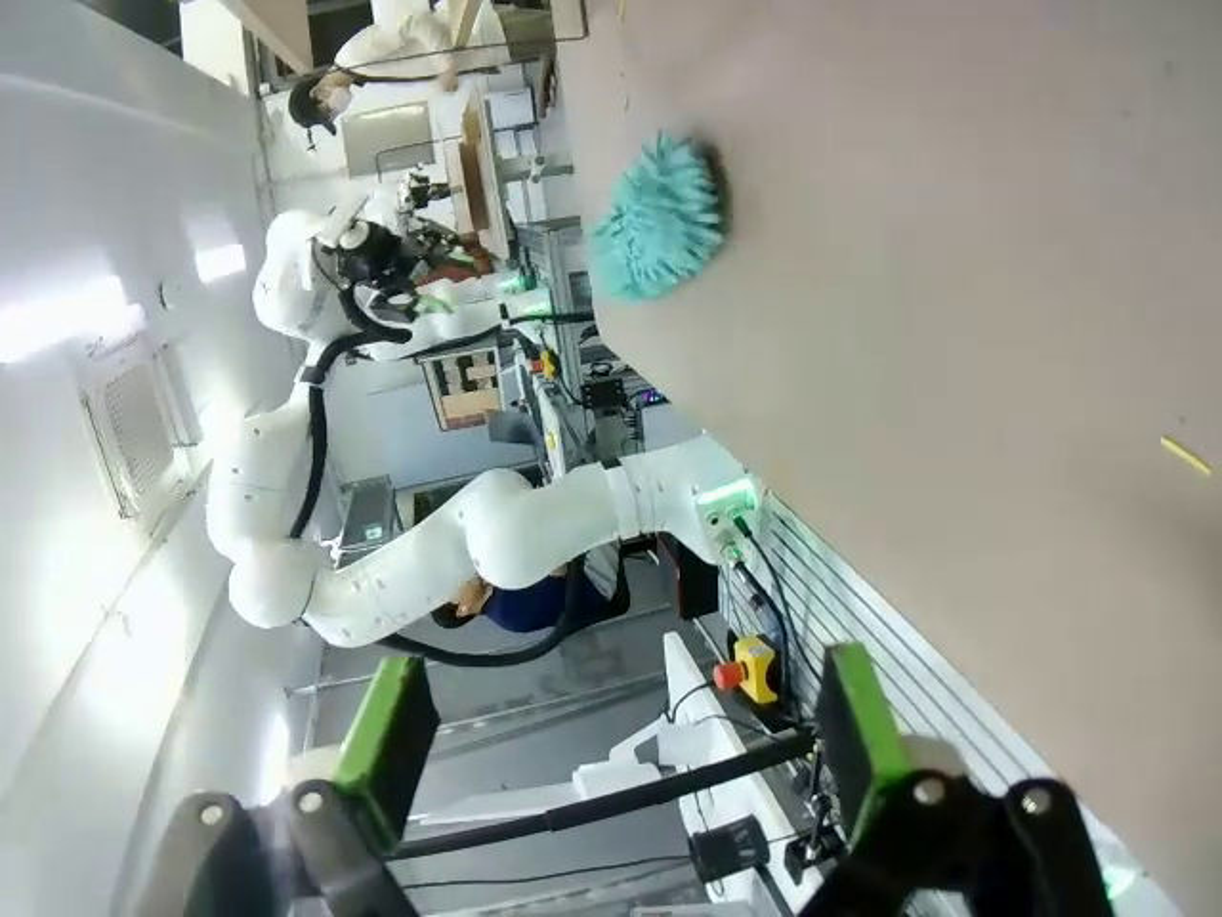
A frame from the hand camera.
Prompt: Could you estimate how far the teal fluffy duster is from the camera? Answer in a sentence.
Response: The teal fluffy duster has a depth from the camera of 0.572 meters.

